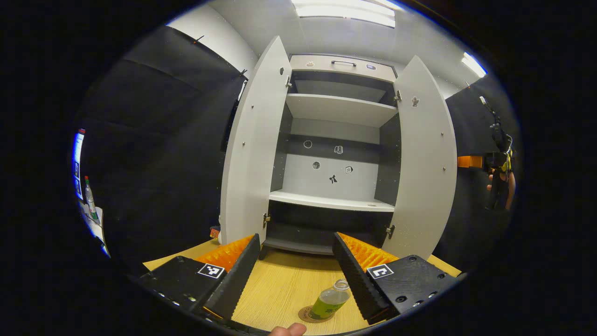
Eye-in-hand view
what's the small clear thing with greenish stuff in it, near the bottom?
a small bottle
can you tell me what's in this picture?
a gripper with two orange and black jaws faces an open white cabinet with empty-looking shelves, with a small bottle of greenish liquid and a fingertip in front.
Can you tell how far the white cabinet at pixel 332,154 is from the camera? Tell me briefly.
In this image, the depth of the white cabinet at pixel 332,154 is roughly 28.4 inches.
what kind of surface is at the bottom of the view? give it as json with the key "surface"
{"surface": "light wood"}
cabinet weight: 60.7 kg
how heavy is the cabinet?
the cabinet weighs 60.7 kg.
